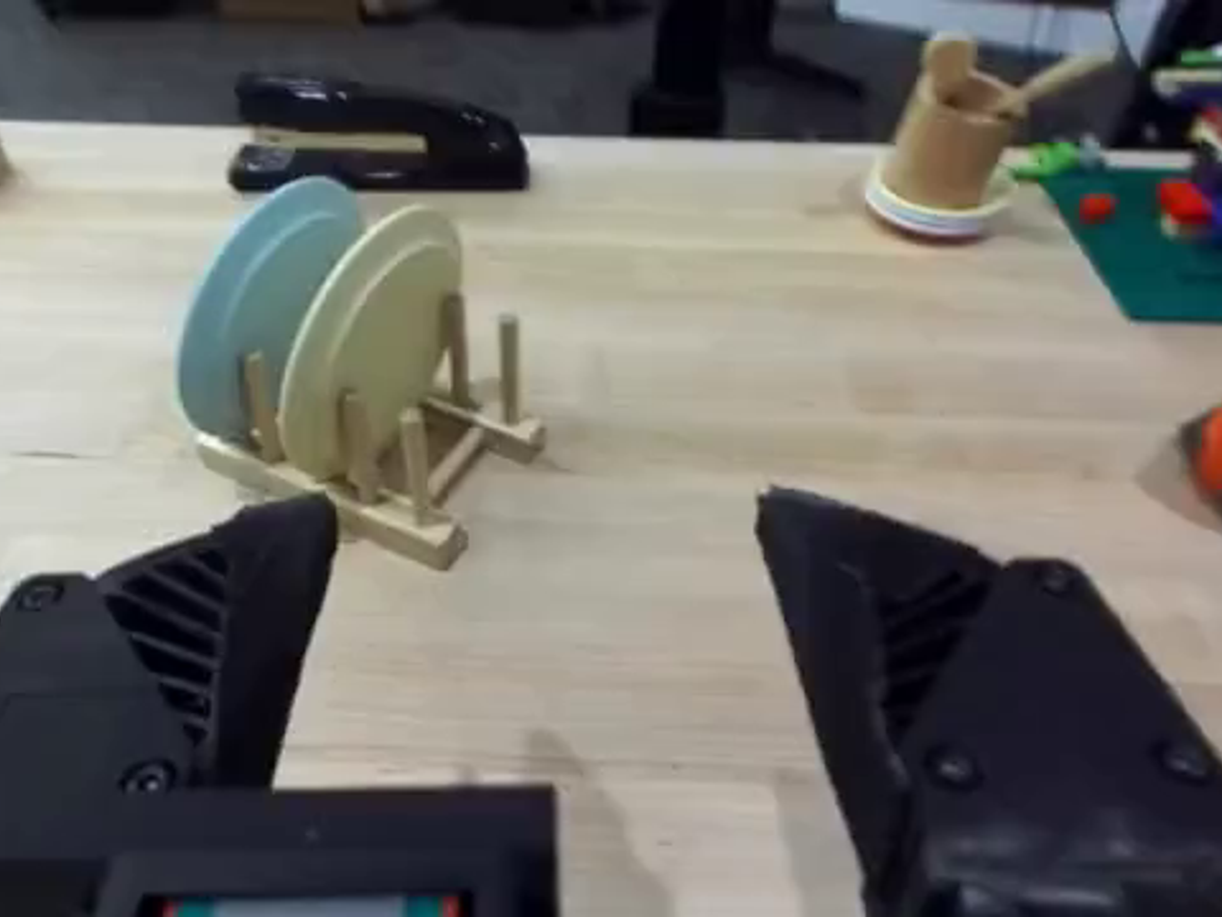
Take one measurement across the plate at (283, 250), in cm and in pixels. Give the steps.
Physical size ≈ 10.6 cm
Edge pixels: (198, 428), (317, 180)
Size in the image = √((317 - 198)² + (428 - 180)²) = 275 px
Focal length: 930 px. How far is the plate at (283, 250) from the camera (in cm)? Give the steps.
Depth = focal length · physical size / size in the image = 930 · 10.6 / 275 = 35.8 cm
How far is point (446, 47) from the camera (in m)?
2.97
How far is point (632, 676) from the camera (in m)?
0.34
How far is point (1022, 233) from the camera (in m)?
0.55
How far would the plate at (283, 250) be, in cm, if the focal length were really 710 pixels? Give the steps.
Depth = focal length · physical size / size in the image = 710 · 10.6 / 275 = 27.4 cm
